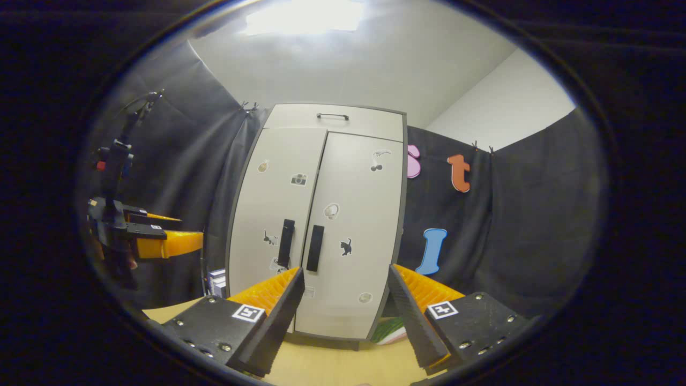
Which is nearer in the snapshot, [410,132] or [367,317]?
[367,317]

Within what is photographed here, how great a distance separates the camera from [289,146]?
0.492 m

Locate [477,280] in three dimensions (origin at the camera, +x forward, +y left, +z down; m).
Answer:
(0.725, -0.859, 0.607)

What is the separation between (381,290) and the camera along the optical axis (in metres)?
0.418

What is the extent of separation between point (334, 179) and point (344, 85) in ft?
6.366

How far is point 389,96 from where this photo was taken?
1809 mm

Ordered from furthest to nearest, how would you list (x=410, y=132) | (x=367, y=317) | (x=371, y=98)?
(x=371, y=98) → (x=410, y=132) → (x=367, y=317)

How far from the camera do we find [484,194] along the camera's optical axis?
2.755ft

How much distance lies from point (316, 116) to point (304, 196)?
1.133 feet

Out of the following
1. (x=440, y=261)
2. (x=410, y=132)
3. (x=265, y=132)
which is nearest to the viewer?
(x=265, y=132)

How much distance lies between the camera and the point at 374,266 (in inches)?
16.94

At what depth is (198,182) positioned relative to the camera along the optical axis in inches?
24.35

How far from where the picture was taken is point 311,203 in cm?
45.1

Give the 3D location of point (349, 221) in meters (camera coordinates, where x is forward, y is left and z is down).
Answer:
(0.450, -0.016, 0.072)

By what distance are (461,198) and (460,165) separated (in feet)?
0.792

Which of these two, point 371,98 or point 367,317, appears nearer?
point 367,317

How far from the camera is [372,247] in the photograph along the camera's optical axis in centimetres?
44.0

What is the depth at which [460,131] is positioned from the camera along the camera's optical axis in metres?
1.459

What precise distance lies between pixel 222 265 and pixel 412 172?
1146 millimetres

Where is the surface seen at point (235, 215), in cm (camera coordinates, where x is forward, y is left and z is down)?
(44.1, 32.7, 6.2)

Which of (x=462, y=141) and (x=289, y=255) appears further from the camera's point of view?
(x=462, y=141)

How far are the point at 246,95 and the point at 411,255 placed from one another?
2834 mm

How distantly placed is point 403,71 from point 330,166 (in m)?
1.858
